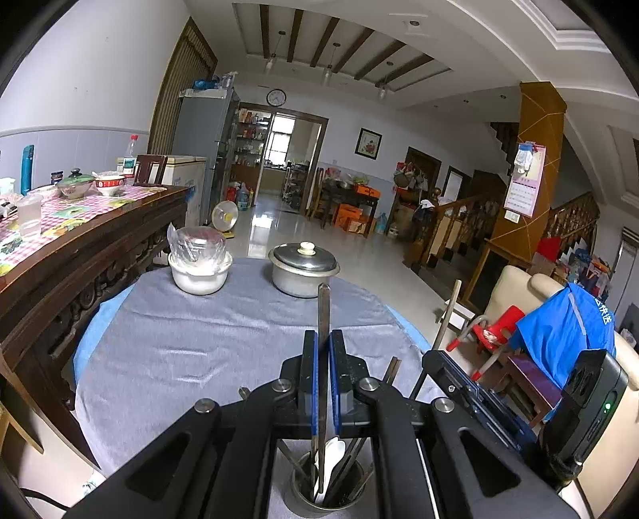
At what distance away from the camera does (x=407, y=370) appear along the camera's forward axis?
522 mm

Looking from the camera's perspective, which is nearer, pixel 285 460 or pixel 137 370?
pixel 285 460

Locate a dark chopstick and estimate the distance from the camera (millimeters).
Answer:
(324, 308), 129 millimeters

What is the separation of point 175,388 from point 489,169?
6.668m

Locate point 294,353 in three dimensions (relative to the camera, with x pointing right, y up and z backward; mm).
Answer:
(-52, -168, -499)

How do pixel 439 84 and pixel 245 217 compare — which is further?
pixel 245 217

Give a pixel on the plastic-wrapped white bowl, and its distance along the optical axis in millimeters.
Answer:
(200, 264), 548 millimeters

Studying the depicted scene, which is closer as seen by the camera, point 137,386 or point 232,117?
point 137,386

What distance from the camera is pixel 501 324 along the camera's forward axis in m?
1.446

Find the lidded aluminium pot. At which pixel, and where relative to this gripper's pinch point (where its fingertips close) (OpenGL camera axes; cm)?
(304, 266), offset (-4.1, 5.7, -55.0)

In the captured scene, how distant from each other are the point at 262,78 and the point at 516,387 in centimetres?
549.1

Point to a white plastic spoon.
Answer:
(330, 459)

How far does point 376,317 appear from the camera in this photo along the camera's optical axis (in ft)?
2.333

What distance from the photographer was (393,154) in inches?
178.92

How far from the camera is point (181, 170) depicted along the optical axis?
1587mm

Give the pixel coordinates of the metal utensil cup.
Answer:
[304,493]

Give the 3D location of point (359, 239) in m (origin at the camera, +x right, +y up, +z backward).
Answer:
(0.685, 0.585, -4.066)

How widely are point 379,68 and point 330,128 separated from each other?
170.8 centimetres

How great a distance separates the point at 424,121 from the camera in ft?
13.800

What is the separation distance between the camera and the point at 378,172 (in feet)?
15.284

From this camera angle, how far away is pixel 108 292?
443 millimetres

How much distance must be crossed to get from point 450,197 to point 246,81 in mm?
5228
